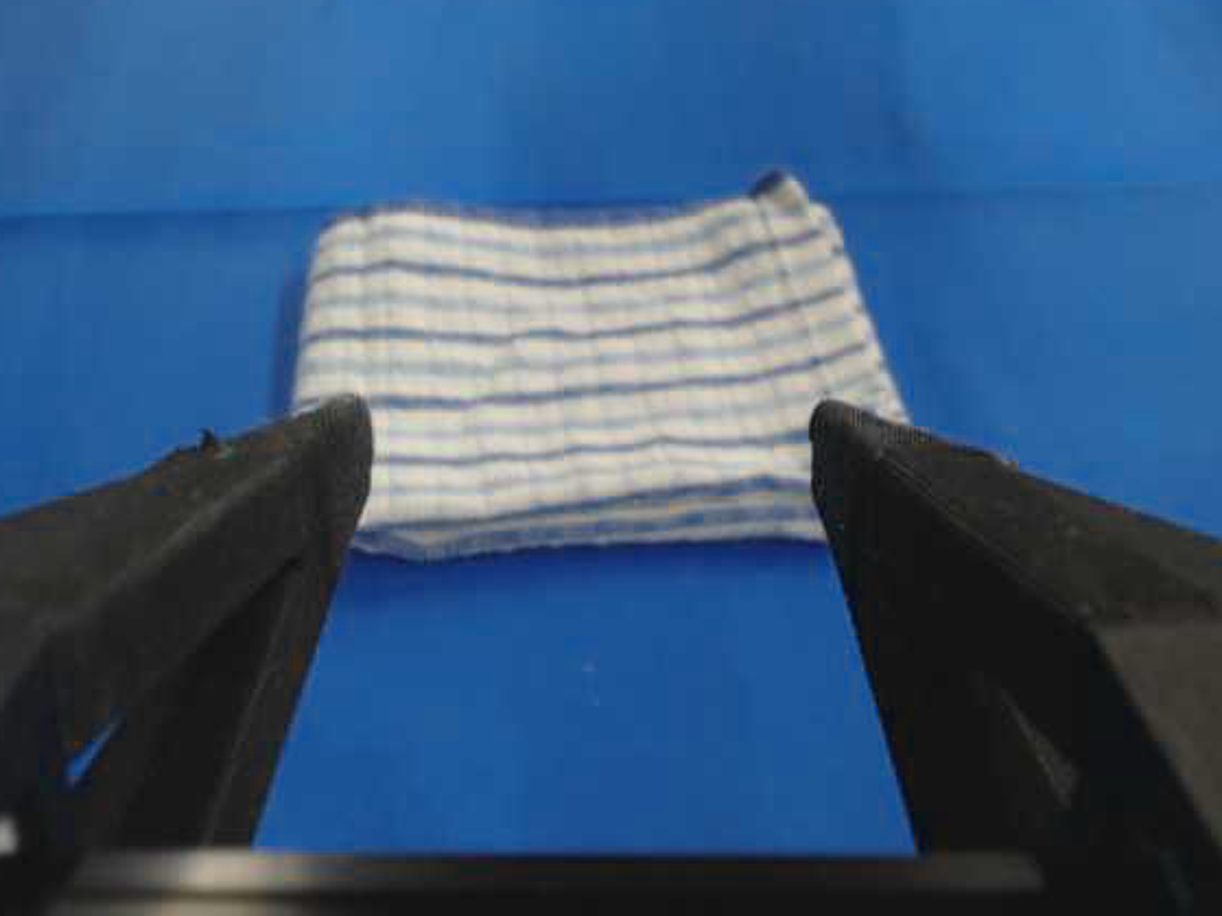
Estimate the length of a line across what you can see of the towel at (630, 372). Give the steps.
True size ≈ 18.6 cm
Edges: (291, 398), (881, 353)
Size in the image = √((881 - 291)² + (398 - 353)²) = 592 px
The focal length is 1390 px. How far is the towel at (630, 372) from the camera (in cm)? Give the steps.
Depth = focal length · true size / size in the image = 1390 · 18.6 / 592 = 43.7 cm
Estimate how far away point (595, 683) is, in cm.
37.5
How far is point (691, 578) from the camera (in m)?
0.40
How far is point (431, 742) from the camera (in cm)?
36.3
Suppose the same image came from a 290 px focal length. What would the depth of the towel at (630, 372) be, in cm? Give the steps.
Depth = focal length · true size / size in the image = 290 · 18.6 / 592 = 9.1 cm
